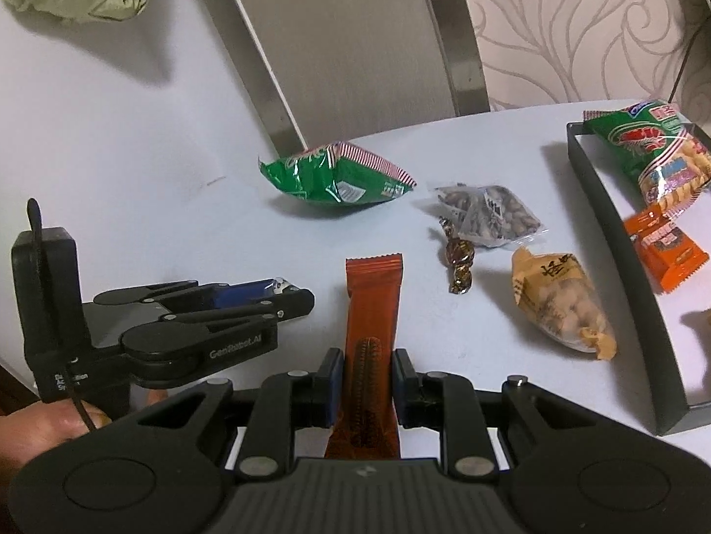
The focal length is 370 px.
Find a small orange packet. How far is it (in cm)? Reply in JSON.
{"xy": [666, 251], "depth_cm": 19.5}
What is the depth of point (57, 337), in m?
0.114
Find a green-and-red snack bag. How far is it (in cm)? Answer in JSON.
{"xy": [671, 167], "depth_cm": 22.4}
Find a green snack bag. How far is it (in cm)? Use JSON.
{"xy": [339, 173], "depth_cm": 31.1}
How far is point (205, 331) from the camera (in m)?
0.163
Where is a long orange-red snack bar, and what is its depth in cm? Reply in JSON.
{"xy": [367, 425], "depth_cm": 12.0}
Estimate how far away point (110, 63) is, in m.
0.457
